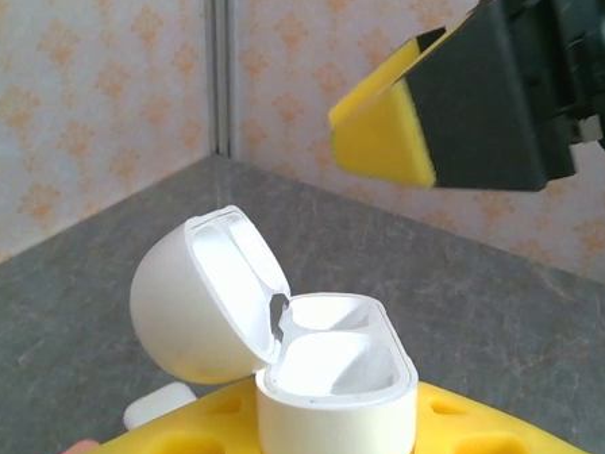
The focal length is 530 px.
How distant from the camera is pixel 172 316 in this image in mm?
63

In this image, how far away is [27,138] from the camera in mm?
651

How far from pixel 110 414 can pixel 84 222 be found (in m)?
0.328

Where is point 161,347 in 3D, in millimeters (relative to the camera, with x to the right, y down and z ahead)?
(-17, 15, 66)

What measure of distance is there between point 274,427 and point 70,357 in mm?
519

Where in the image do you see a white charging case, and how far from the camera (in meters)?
(336,423), 0.060 meters

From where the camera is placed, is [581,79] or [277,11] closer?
[581,79]

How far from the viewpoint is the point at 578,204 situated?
2.256ft

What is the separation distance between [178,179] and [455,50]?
2.387 feet

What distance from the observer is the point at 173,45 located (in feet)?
2.628

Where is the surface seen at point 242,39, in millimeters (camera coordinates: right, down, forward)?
(-96, -302, 854)

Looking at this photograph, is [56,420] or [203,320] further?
[56,420]

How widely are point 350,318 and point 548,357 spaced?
537 mm

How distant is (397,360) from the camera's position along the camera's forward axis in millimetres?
69

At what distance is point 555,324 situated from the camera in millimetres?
590

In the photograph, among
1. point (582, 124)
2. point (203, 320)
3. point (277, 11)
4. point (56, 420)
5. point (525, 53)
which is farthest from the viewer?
point (277, 11)

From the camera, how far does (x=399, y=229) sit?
74.6 cm

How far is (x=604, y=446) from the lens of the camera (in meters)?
0.460
